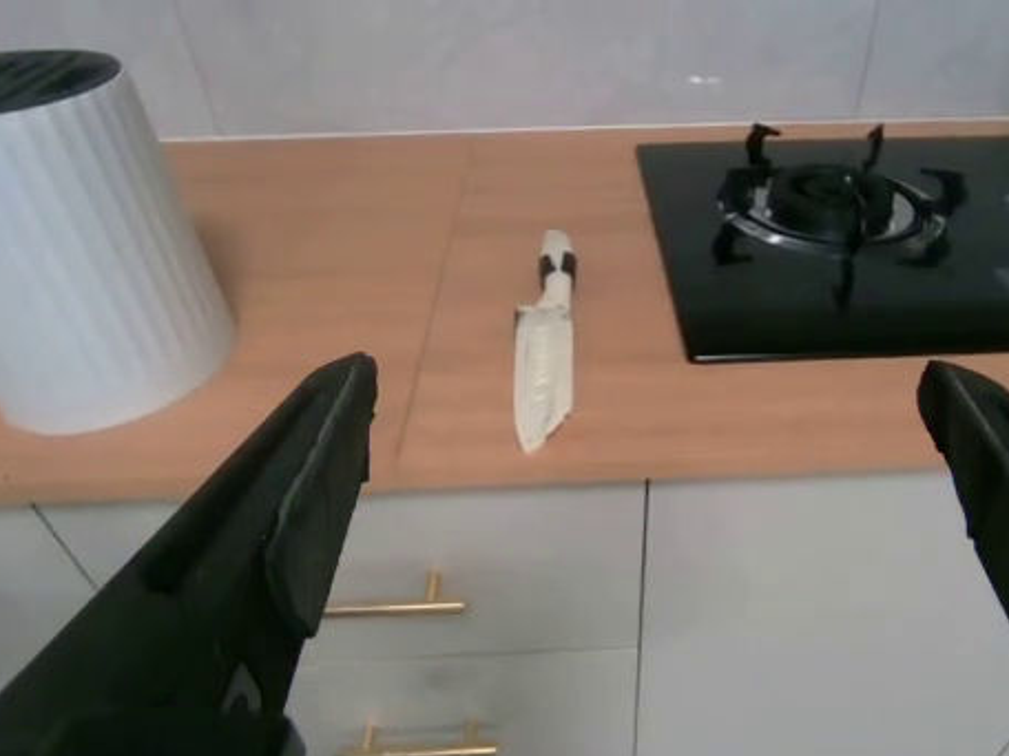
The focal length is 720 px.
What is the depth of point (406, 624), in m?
0.562
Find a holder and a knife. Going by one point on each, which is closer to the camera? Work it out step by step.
Holder: pixel (56, 233), depth: about 38.6 cm
Knife: pixel (538, 370), depth: about 48.2 cm
Depths: 38.6 < 48.2
Closer to the camera: holder
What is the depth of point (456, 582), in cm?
52.7
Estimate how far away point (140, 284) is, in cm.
43.3
